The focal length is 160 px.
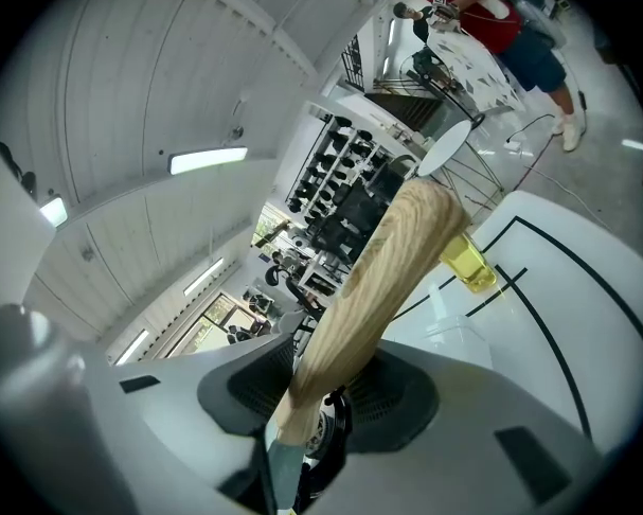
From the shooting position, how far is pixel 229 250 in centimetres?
403.6

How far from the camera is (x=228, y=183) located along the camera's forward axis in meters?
2.519

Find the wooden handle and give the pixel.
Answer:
(385, 282)

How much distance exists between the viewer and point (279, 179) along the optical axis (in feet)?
23.303

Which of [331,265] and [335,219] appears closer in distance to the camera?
[335,219]

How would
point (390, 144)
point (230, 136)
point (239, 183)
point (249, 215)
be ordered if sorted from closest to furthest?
point (230, 136)
point (390, 144)
point (239, 183)
point (249, 215)

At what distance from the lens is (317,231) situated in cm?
204.7

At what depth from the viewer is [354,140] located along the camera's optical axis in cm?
224.5

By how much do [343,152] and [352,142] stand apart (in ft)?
0.690

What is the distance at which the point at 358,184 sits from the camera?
6.521 ft

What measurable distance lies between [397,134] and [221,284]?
6.832 metres

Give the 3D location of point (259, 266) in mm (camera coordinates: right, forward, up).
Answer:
(-2086, 5115, -305)

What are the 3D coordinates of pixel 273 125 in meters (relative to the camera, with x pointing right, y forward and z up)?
(-0.916, 2.514, 2.583)

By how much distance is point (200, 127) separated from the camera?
130.5 cm

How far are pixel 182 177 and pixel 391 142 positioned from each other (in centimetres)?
332.3

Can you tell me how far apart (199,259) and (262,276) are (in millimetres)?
2332

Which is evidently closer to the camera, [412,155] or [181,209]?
[181,209]

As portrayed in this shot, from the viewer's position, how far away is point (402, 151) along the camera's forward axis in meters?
2.412
